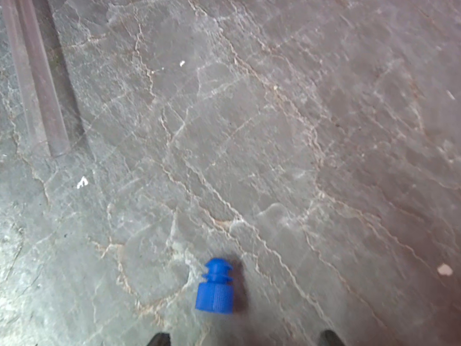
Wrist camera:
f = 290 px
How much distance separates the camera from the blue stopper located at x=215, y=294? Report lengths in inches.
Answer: 4.6 in.
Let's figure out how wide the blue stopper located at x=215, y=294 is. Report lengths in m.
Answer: 0.013 m.
